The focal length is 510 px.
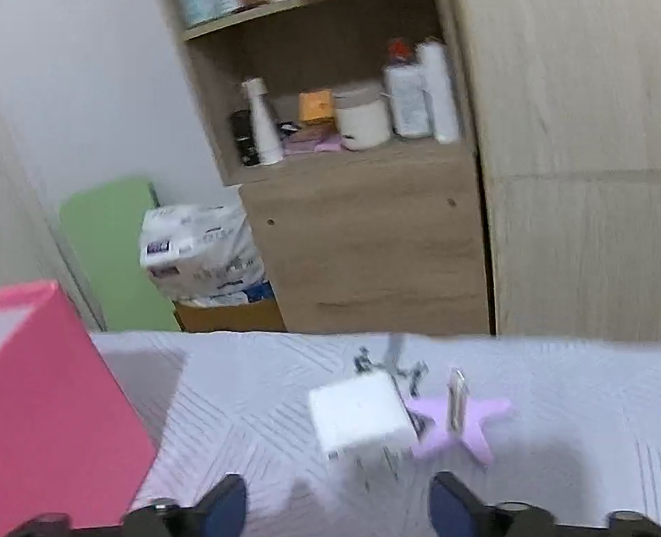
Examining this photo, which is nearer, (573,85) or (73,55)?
(573,85)

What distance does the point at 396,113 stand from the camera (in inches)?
37.89

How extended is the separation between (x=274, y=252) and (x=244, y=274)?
24.5 cm

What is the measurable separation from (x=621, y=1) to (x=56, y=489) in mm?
903

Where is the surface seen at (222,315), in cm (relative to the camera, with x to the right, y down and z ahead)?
(-28.9, 12.0, 137.0)

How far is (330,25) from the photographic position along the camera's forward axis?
108.6 centimetres

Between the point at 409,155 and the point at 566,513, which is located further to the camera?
the point at 409,155

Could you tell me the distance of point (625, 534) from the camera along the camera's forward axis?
6.9 cm

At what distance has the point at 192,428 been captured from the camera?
0.263 meters

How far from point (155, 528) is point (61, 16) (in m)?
1.582

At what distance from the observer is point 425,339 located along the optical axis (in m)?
0.288

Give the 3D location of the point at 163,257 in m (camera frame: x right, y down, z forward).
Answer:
(-0.410, -0.037, 1.240)

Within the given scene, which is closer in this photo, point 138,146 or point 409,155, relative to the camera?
point 409,155

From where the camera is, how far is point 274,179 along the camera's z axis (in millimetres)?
1001

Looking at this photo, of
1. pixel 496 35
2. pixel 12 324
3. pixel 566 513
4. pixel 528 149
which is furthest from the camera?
pixel 528 149

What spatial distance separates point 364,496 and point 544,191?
2.543ft

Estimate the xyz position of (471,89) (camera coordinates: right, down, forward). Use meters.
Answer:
(0.231, -0.308, 0.815)

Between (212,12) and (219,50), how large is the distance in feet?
0.418

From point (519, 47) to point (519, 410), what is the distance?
697 mm

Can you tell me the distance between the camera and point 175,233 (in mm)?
1259

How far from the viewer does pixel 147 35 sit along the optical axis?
1.242 metres

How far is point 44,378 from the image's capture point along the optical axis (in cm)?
18.6

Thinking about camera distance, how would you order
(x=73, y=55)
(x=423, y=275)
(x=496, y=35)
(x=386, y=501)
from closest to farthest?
(x=386, y=501)
(x=496, y=35)
(x=423, y=275)
(x=73, y=55)
